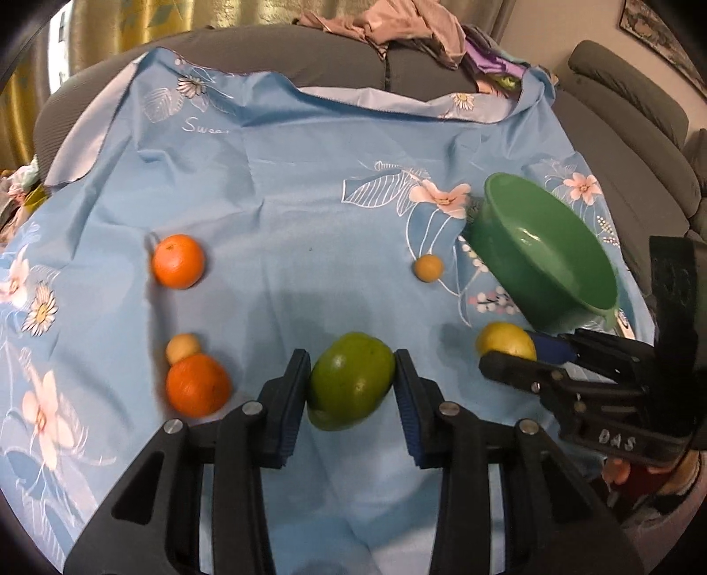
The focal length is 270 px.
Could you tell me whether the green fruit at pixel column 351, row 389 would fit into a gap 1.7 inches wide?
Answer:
yes
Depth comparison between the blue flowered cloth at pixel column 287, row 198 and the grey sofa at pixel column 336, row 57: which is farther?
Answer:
the grey sofa
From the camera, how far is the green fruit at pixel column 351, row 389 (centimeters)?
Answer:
~9.4 centimeters
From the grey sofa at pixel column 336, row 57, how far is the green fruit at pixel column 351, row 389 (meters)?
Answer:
~0.574 meters
